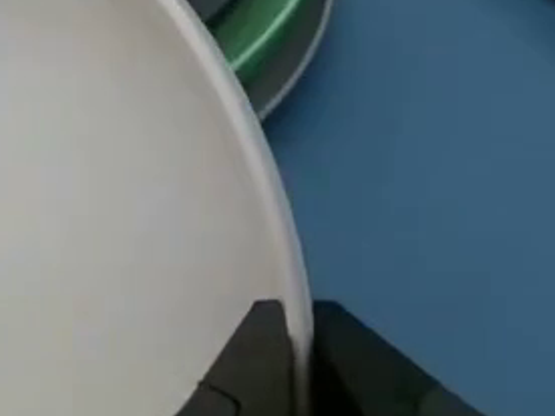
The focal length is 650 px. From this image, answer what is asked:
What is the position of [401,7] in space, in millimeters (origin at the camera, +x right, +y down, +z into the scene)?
(59, -98, 328)

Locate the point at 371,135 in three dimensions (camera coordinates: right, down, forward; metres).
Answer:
(0.040, -0.031, 0.289)

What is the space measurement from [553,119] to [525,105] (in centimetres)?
1.3

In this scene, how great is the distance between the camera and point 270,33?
10.87 inches

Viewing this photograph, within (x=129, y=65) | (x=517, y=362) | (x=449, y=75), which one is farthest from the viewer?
(x=449, y=75)

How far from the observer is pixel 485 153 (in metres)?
0.278

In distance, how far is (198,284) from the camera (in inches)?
4.56

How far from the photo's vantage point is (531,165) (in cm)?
27.3

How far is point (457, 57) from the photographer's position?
0.307 m

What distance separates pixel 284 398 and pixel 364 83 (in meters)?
0.248

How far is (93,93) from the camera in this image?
12.2cm

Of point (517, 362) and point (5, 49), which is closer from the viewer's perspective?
point (5, 49)

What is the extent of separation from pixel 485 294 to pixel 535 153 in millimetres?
68

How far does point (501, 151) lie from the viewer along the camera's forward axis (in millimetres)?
278

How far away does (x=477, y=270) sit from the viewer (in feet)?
0.823

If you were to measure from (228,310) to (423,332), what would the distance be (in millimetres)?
144

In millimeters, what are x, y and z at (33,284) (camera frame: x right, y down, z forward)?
(-52, 16, 134)

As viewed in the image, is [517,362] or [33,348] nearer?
[33,348]

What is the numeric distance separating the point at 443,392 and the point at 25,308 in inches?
3.72

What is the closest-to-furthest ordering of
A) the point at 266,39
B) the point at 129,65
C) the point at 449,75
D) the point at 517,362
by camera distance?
1. the point at 129,65
2. the point at 517,362
3. the point at 266,39
4. the point at 449,75

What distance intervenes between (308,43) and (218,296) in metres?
0.204

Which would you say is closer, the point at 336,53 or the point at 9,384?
the point at 9,384

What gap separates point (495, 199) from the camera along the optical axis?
0.874ft
